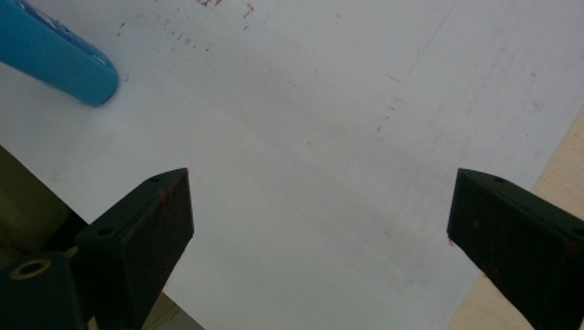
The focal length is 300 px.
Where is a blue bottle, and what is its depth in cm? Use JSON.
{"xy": [59, 59], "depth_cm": 24.8}
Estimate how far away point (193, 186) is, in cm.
27.1
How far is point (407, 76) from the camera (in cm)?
26.7
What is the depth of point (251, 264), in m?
0.25
